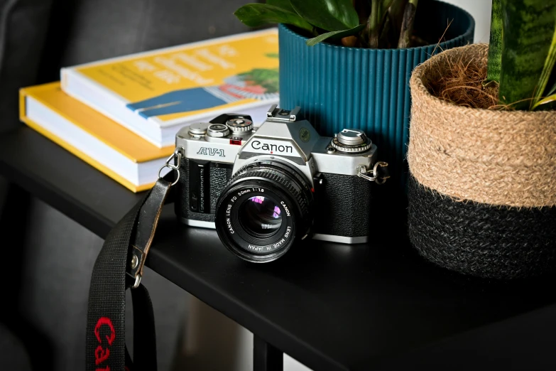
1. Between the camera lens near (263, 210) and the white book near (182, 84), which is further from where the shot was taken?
white book
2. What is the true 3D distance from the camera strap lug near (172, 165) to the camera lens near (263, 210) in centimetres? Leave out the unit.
6.9
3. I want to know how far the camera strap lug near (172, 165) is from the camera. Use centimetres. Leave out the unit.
79.1
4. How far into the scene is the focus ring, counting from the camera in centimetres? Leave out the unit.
73.8
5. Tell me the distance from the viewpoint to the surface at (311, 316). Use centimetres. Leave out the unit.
70.3
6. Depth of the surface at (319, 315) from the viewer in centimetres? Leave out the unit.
70.3
